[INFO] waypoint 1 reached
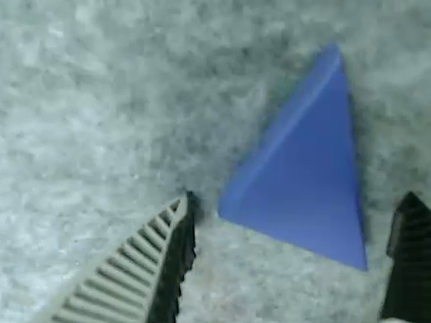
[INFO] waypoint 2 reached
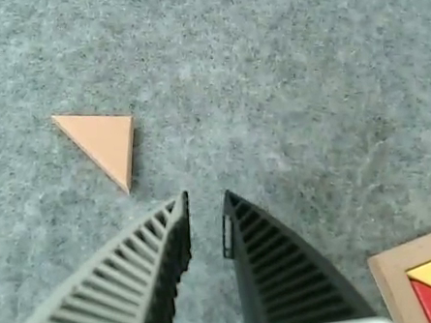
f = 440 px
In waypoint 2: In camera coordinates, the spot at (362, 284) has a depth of 17 centimetres.
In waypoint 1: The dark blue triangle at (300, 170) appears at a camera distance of 11 centimetres.
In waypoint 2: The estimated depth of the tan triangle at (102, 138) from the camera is 19 centimetres.
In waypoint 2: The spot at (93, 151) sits 19 centimetres from the camera.
